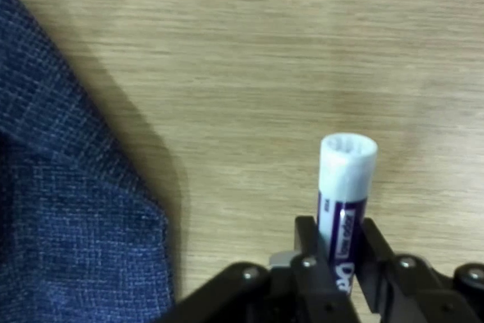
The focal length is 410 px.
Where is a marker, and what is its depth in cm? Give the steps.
Location: (348, 149)
Edge pixels: (318, 208), (363, 215)
Size in pixels = √((363 − 318)² + (215 − 208)²) = 46 px
Real size ≈ 1.6 cm
Depth = focal length × real size / size in pixels = 410 × 1.6 / 46 = 14.3 cm
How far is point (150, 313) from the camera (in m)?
0.22
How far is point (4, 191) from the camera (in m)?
0.20
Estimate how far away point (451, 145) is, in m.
0.20
